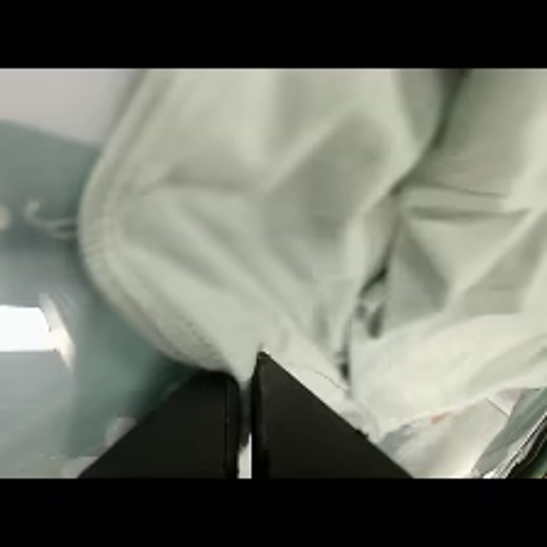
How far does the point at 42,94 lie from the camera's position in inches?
4.79

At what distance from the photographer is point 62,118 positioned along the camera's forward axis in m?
0.13
